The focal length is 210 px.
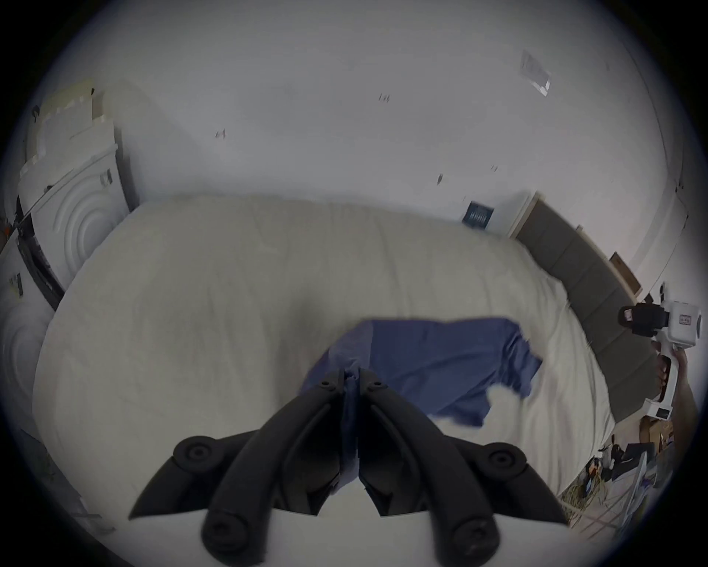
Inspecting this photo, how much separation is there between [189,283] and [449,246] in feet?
2.670

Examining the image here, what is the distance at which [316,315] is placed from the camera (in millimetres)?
404

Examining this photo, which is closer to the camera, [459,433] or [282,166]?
[459,433]

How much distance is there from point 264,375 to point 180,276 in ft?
1.092

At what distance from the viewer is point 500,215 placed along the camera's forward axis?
965mm

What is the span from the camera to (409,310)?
18.08 inches

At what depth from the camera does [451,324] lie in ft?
1.452

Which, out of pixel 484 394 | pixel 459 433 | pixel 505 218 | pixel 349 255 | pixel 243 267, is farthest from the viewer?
pixel 505 218

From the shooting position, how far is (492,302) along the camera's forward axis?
53.7 cm

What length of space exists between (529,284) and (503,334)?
40.7 centimetres

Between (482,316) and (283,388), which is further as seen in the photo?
(482,316)

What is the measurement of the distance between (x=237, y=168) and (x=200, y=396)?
86.4 centimetres

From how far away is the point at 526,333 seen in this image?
0.470 metres

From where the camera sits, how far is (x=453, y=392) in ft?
1.063

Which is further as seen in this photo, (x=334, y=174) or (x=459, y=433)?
(x=334, y=174)

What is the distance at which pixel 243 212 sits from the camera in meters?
0.618

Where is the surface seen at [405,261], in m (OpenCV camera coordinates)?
(0.147, -0.066, 0.589)

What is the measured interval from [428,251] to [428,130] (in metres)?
0.523

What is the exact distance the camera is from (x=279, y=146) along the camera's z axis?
2.244 ft

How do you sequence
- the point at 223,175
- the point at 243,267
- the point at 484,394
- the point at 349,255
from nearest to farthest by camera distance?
1. the point at 484,394
2. the point at 243,267
3. the point at 349,255
4. the point at 223,175

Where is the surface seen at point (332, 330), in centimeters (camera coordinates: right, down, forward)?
(-4.1, 8.7, 38.7)

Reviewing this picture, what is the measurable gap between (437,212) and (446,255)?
16.09 inches

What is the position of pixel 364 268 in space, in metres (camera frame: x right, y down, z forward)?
(0.024, -0.040, 0.530)
